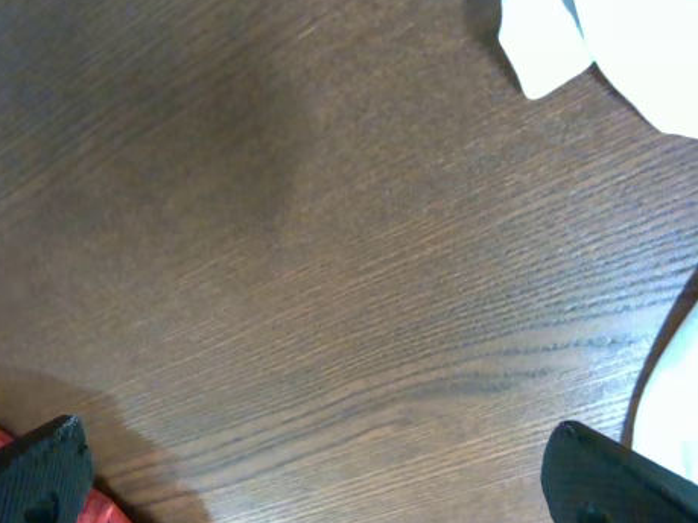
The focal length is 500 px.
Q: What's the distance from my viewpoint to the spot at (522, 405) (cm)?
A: The camera is 21.5 centimetres from the spot at (522, 405).
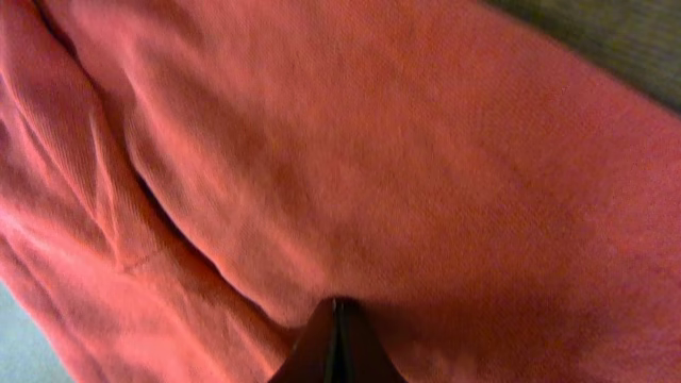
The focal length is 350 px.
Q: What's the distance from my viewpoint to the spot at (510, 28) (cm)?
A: The camera is 7.4 centimetres from the spot at (510, 28).
